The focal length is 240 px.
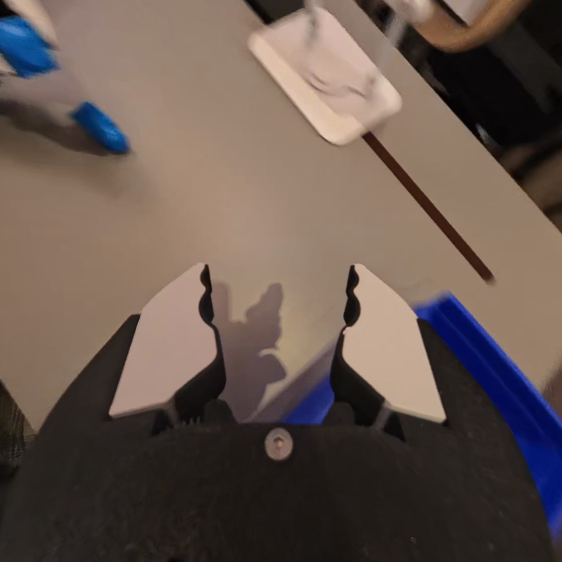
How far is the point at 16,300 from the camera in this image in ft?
0.92

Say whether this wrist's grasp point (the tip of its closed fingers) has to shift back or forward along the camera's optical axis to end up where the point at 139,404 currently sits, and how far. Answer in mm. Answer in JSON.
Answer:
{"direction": "back", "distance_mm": 84}

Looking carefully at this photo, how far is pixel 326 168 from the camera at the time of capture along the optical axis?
1.200 ft

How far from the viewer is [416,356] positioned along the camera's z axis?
7.3 cm

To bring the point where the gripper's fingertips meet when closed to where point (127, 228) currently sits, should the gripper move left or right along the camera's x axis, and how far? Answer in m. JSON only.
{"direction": "left", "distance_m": 0.203}

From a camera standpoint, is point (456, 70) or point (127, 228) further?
point (456, 70)

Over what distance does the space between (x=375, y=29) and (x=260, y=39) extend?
21.5 cm

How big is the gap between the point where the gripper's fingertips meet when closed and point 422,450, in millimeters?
107

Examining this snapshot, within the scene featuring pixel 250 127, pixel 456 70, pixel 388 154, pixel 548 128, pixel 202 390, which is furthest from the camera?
pixel 456 70

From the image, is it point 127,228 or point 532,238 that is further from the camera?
point 532,238

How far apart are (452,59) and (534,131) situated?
37.3 cm

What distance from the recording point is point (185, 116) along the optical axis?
349 mm

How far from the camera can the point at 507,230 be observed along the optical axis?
1.273ft

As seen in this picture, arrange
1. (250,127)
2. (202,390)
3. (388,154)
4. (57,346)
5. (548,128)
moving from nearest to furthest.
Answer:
(202,390) < (57,346) < (250,127) < (388,154) < (548,128)

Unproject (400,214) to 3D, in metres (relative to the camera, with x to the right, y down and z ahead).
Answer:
(0.187, -0.105, 0.369)

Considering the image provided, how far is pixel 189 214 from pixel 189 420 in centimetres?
30.7

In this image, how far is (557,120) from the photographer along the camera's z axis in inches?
28.72

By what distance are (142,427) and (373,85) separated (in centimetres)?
49.9

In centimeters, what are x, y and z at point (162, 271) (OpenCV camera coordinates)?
(-15.5, -1.3, 30.9)

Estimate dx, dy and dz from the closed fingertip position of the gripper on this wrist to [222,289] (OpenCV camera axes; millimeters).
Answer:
(-78, 20, 171)

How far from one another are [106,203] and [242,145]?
0.20 metres

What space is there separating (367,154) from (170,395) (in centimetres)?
42.8

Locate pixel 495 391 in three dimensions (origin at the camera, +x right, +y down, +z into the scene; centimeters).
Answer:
(24.7, 12.7, 27.1)

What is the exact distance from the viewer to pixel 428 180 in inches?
15.18

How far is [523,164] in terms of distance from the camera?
1375mm

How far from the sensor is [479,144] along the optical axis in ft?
1.35

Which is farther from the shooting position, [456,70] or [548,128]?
[456,70]
